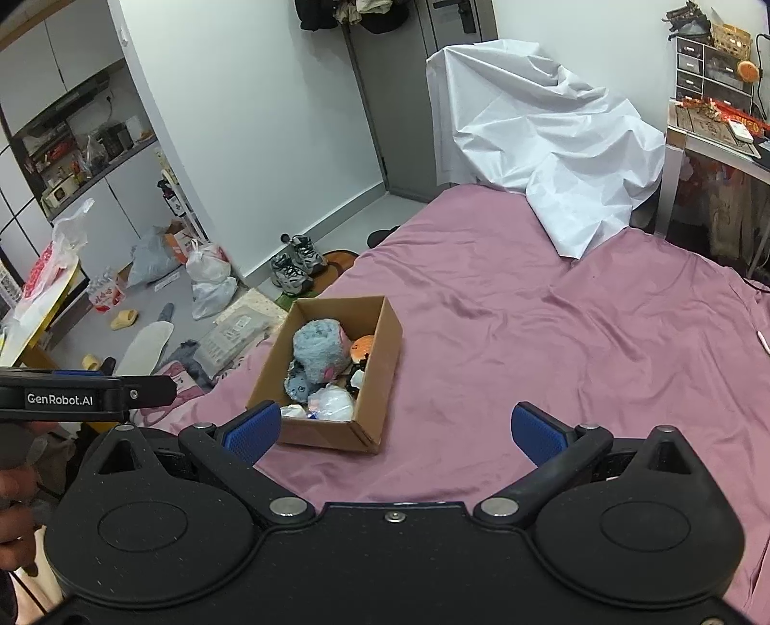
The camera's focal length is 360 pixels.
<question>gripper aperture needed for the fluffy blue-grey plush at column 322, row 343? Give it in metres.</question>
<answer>0.077 m</answer>
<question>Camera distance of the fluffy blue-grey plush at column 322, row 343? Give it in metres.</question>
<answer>0.488 m</answer>
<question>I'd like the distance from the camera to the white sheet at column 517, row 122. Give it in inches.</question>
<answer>30.8 in</answer>
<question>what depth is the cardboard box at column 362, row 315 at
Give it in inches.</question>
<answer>20.6 in</answer>
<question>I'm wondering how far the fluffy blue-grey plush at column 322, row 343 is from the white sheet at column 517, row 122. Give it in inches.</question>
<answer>28.9 in</answer>
